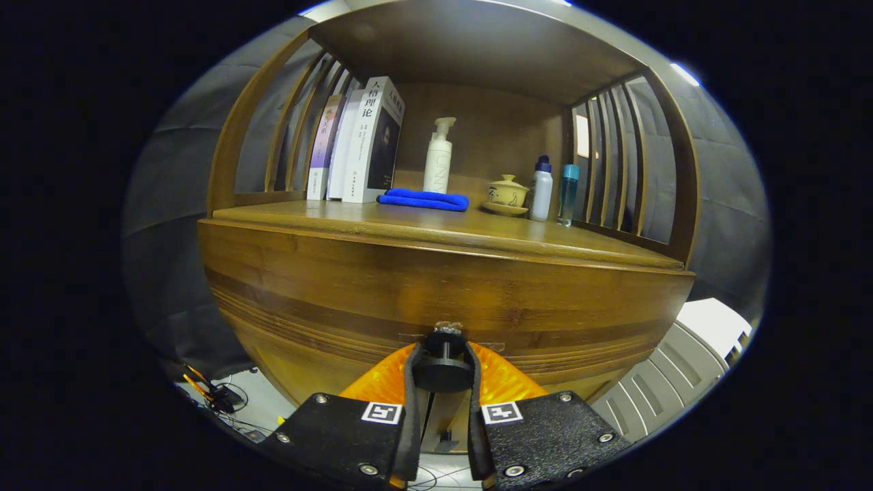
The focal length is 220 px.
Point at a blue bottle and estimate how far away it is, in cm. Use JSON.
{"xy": [567, 194], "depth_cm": 37.1}
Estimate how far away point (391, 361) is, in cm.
11.9
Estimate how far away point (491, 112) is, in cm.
39.7
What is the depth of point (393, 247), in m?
0.141
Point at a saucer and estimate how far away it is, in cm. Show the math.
Location: (505, 210)
Edge pixels: (482, 206), (525, 212)
Size in the image = √((525 − 482)² + (212 − 206)²) = 43 px
Actual size ≈ 7.5 cm
Distance = focal length × actual size / size in the image = 220 × 7.5 / 43 = 38.4 cm
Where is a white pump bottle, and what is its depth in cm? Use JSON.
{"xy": [438, 158], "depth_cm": 34.5}
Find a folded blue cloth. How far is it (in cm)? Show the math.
Location: (424, 198)
Edge pixels: (379, 195), (468, 204)
Size in the image = √((468 − 379)² + (204 − 195)²) = 89 px
Actual size ≈ 13.8 cm
Distance = focal length × actual size / size in the image = 220 × 13.8 / 89 = 34.1 cm
